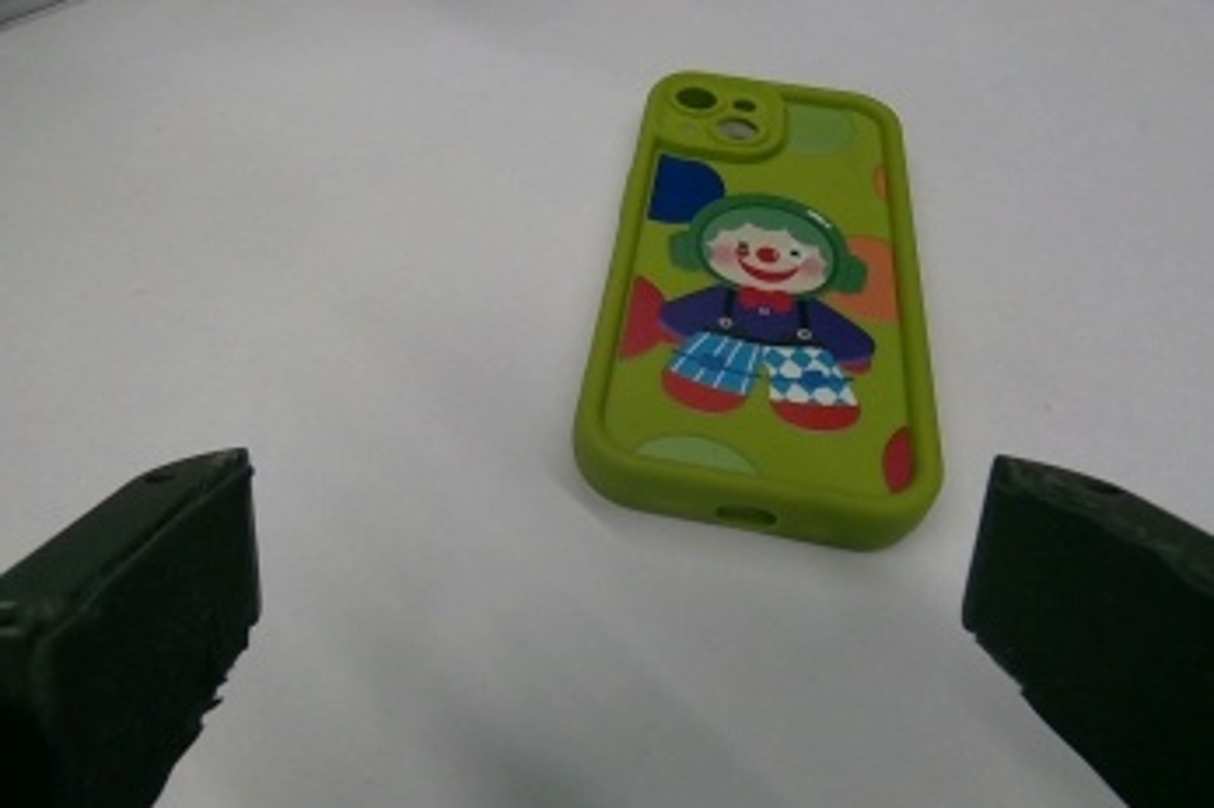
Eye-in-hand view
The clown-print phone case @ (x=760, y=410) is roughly 74 millimetres across.
